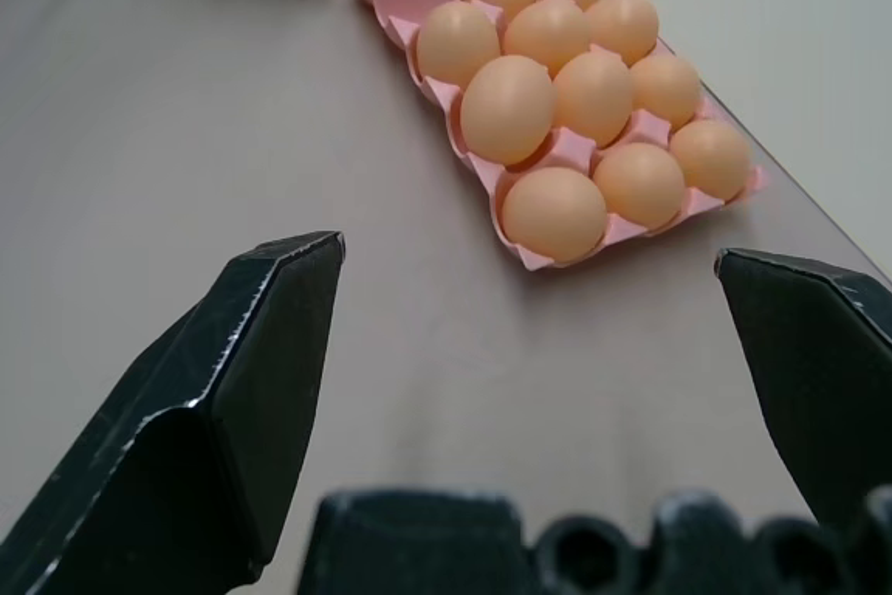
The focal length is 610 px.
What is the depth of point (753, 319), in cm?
9.2
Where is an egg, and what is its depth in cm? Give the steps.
Position in the image: (555, 216)
Edges: (510, 190), (602, 234)
Apparent span = √((602 − 510)² + (234 − 190)²) = 102 px
True span ≈ 4.2 cm
Depth = focal length × true span ÷ apparent span = 610 × 4.2 ÷ 102 = 25.1 cm
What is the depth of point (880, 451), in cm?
6.5
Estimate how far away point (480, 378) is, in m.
0.240
